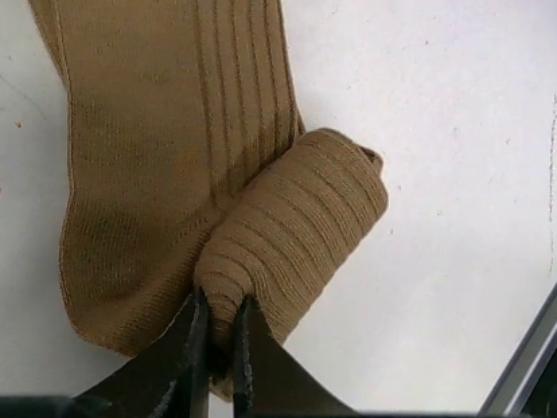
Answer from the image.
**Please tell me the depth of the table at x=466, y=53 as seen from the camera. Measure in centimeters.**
25.6 cm.

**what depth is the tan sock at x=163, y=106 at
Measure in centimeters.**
15.8 cm.

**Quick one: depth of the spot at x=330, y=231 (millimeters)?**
156 mm.

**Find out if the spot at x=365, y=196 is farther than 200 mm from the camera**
No.

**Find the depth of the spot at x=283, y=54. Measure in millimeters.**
184 mm.

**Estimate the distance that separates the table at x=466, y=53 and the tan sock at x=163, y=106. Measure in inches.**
6.4 in.

